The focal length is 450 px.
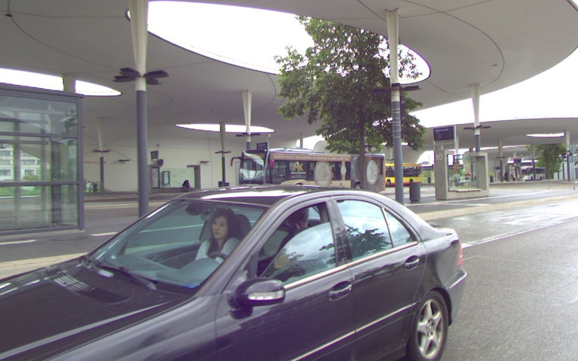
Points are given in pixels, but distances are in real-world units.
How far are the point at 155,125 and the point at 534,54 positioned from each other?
107 feet

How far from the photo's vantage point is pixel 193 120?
4175 cm

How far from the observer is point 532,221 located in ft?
45.1

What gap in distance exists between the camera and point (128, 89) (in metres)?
28.4

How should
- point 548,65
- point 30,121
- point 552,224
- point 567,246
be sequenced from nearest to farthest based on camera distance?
point 567,246
point 30,121
point 552,224
point 548,65

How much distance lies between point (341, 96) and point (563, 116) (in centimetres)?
4533

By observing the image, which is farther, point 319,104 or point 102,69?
point 102,69

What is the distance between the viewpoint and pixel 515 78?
31.0 metres

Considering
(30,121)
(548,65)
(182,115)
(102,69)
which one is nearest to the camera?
(30,121)

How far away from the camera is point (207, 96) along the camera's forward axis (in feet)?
101

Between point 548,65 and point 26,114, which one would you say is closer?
point 26,114

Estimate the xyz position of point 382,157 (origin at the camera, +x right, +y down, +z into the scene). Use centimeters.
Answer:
(671, -160, 3312)

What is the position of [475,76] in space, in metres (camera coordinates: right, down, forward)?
(11.62, -6.30, 28.98)

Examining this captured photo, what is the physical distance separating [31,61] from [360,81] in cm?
1558

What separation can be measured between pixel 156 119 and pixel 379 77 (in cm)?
2443

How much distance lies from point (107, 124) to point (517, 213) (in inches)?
1445

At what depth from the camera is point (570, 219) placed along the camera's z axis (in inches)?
561

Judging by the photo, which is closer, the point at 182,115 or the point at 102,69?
the point at 102,69

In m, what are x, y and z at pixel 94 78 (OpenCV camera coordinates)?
(-11.00, -5.53, 24.52)

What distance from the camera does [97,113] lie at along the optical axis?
3550cm

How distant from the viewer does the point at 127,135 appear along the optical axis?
161ft

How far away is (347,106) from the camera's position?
23518mm

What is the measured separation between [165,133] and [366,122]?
31801 millimetres
